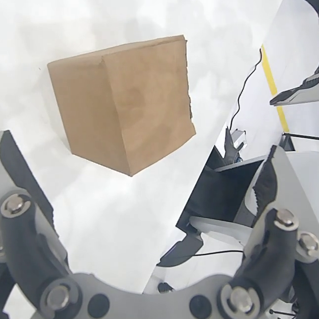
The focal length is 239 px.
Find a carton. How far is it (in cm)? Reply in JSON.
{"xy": [123, 102], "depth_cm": 14.6}
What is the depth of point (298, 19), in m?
2.231
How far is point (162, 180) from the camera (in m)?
0.316
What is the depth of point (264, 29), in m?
0.475
